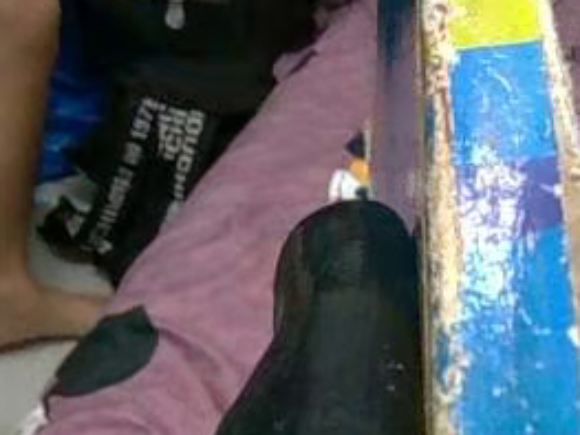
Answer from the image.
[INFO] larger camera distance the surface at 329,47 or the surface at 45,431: The surface at 329,47.
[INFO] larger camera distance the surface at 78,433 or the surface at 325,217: The surface at 78,433.
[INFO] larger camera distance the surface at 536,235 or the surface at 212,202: The surface at 212,202.
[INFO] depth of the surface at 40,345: 116.2 cm.
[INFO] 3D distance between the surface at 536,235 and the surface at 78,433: 51.7 cm.
